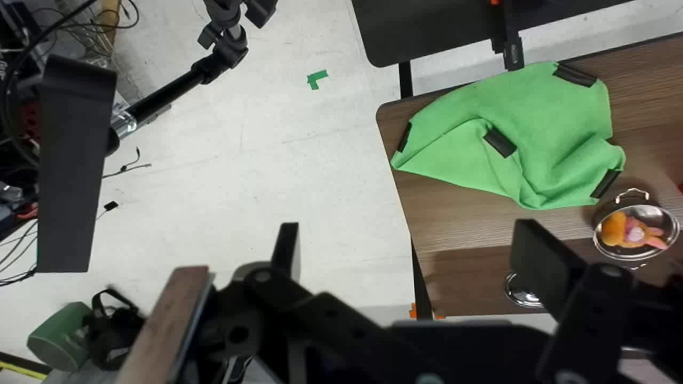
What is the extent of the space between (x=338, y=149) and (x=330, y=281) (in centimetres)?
72.8

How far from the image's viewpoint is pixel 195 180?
5.667 feet

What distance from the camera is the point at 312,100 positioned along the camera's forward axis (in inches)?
54.79

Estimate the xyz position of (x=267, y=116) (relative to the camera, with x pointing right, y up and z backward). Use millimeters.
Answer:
(-276, 287, -1469)

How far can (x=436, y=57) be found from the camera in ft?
3.96

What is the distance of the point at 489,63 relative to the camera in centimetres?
118.4

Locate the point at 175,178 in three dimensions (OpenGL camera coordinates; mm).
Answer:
(-740, 63, -1746)

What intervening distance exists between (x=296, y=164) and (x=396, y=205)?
0.44m

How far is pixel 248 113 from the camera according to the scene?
4.852 ft

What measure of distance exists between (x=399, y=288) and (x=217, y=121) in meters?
1.11

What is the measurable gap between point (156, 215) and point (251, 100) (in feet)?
2.83

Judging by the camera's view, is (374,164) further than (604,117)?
Yes

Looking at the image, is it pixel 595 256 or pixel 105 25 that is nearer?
pixel 595 256

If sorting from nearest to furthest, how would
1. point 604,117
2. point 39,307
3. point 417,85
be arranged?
point 604,117 < point 417,85 < point 39,307

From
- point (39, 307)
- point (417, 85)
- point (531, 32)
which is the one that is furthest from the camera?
point (39, 307)

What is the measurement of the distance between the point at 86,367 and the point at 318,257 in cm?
182.8

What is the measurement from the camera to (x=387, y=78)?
1.29 metres

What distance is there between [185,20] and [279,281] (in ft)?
4.76

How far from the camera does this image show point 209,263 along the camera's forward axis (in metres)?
2.00

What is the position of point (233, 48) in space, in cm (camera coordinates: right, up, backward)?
(-12.3, 16.6, -44.9)

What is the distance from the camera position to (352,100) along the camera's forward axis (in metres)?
1.36

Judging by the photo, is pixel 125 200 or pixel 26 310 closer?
pixel 125 200

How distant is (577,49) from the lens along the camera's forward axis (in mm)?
1110
